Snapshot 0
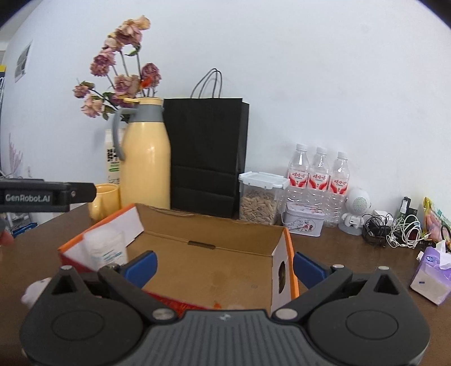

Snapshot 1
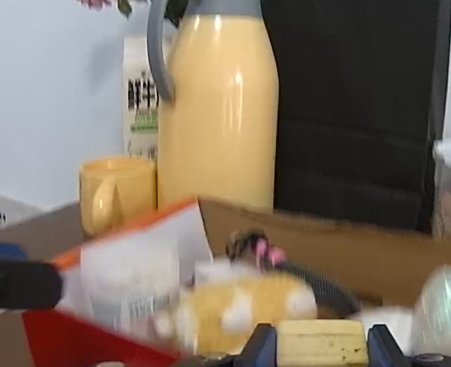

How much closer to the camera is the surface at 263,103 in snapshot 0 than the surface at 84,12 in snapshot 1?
36.9 centimeters.
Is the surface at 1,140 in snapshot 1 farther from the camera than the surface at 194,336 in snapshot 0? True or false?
True.
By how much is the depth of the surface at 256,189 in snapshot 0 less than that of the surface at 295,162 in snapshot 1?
9.2 centimeters.
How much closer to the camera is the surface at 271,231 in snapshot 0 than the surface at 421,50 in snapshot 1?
9.8 centimeters.
